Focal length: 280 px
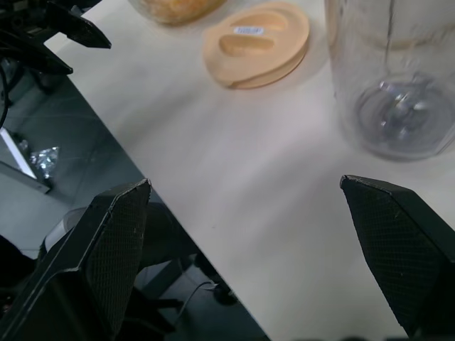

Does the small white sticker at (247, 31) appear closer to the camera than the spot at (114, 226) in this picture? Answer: No.
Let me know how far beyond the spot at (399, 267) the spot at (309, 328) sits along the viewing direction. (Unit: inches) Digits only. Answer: 4.3
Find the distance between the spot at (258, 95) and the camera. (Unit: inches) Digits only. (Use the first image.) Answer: 12.0
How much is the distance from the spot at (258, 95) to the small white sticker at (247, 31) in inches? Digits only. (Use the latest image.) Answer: 3.4
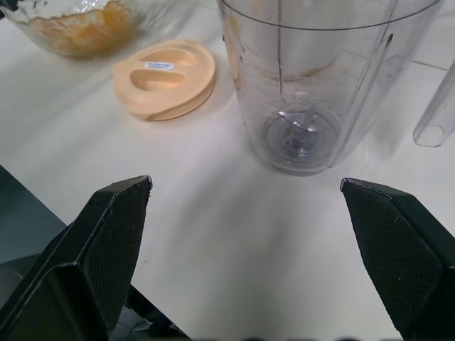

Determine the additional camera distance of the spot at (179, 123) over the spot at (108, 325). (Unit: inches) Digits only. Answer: 9.9
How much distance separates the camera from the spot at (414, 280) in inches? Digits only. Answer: 2.5
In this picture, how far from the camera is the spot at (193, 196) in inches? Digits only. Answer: 10.1
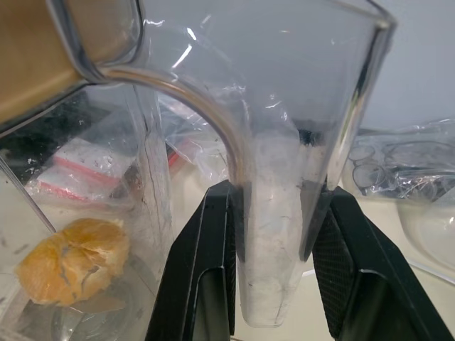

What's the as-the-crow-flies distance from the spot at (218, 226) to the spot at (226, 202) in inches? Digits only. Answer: 0.3
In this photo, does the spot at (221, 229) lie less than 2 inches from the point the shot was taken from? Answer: No.
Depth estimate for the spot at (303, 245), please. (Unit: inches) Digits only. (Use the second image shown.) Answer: 8.6
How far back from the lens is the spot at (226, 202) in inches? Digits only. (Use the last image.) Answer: 2.9
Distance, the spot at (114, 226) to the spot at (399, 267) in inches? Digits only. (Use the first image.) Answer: 2.8
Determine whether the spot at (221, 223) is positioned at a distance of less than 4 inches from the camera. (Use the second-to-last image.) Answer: No.
